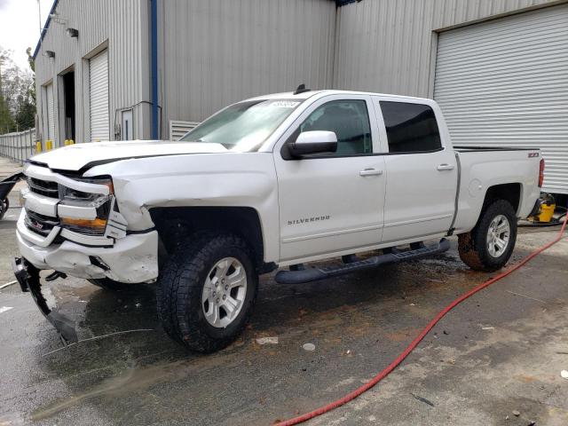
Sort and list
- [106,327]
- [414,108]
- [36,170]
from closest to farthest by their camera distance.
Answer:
[36,170], [106,327], [414,108]

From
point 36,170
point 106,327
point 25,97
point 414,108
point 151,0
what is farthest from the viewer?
point 25,97

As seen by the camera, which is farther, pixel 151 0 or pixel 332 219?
pixel 151 0

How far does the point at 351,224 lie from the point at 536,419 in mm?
2036

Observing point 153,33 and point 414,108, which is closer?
point 414,108

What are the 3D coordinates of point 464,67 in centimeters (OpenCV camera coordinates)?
(425, -341, 1154)

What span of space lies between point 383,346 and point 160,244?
188 centimetres

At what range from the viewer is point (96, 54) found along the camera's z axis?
1504 cm

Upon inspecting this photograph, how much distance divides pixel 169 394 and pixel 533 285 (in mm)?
4387

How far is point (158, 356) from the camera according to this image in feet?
11.8

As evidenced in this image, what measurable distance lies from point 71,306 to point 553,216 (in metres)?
9.23

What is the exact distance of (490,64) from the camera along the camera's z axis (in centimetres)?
1104

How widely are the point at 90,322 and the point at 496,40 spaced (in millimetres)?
10310

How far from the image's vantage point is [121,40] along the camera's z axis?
12.1 meters

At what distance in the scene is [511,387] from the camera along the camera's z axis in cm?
320

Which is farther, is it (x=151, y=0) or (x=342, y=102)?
(x=151, y=0)

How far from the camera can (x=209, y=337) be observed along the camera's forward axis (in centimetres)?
351

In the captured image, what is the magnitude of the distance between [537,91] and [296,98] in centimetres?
799

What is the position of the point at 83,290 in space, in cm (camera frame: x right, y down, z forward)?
(-209, 81, 512)

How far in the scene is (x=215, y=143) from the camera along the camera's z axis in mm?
4113

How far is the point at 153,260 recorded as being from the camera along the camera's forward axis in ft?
10.6

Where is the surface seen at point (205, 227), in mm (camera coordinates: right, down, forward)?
(-597, 111, 3727)

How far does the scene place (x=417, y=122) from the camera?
5.11m
